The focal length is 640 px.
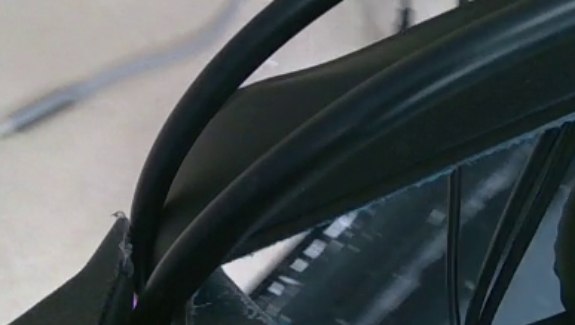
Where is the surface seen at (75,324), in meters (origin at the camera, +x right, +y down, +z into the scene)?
(-0.030, 0.022, 0.087)

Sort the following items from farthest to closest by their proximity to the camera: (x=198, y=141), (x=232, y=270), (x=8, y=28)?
(x=232, y=270), (x=8, y=28), (x=198, y=141)

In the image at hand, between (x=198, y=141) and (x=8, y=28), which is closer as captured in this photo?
(x=198, y=141)

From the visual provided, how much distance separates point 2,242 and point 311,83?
28.9 cm

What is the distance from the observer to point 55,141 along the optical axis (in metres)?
0.351

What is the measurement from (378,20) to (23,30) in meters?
0.230

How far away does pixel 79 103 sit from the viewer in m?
0.355

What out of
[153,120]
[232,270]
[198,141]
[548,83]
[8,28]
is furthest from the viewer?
[232,270]

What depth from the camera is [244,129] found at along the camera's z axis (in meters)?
0.113

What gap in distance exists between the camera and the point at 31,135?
13.57 inches

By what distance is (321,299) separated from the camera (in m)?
0.428

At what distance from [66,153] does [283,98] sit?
0.893ft

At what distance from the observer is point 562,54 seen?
0.095 metres

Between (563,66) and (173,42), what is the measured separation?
12.10 inches

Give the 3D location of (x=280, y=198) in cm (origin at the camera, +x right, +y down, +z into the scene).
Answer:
(-0.1, 0.5, 8.8)

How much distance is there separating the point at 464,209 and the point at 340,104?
0.396 m

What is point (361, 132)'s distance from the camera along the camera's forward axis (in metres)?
0.085

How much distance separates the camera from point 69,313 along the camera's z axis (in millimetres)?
91

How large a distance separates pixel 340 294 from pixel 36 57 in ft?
0.804

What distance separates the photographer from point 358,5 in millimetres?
428

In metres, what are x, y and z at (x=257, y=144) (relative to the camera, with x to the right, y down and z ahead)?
(-0.005, -0.003, 0.110)

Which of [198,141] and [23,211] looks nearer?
[198,141]

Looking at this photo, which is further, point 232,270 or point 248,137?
point 232,270
